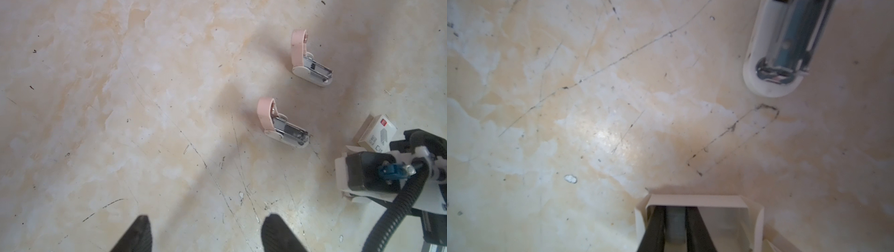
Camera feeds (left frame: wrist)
How far is the printed white sleeve @ (378, 133) laterally from where the fingertips are? [cm] Leave out the unit. Count right as positive.
25.2
How far forward, along the gripper's axis, is the printed white sleeve @ (378, 133) from the tips of the jaws? [cm] Leave out the unit.
21.2
